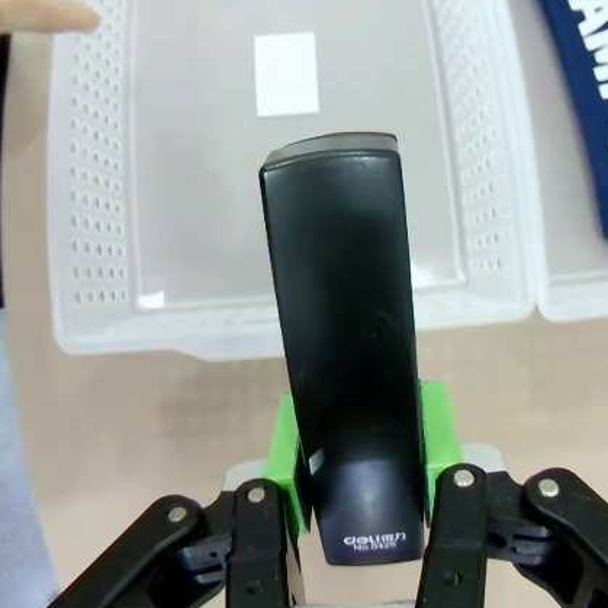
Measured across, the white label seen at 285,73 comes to 3.6 centimeters.
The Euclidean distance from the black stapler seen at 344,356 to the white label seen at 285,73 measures 23.0 centimeters.
